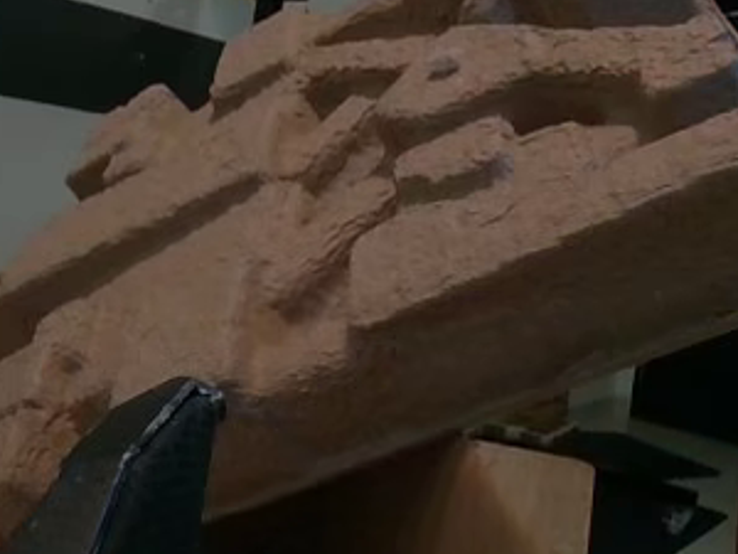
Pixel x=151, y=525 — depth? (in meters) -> Approx. 0.09m
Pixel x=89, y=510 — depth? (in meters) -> Approx. 0.08m
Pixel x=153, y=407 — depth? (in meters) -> Approx. 0.10m
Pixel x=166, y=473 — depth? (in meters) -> Approx. 0.09m
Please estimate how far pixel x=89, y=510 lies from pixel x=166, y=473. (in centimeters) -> Approx. 1cm
